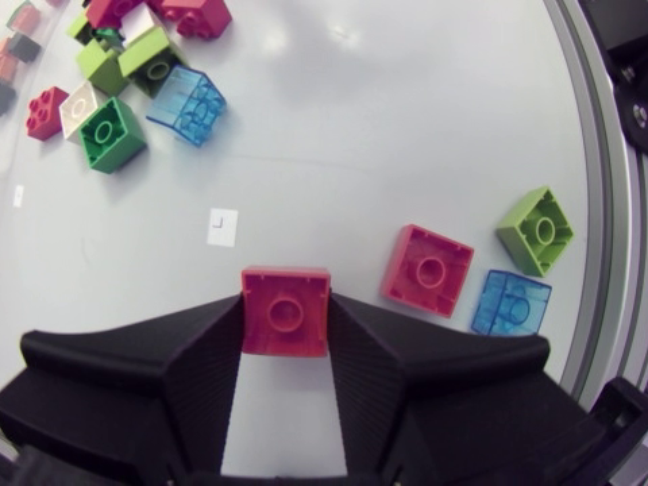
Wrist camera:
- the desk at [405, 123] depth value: 145 mm
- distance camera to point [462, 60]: 144 mm
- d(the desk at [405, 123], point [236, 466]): 218 mm
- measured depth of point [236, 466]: 146 mm
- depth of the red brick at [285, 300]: 100 mm
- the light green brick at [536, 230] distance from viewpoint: 121 mm
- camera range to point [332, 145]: 146 mm
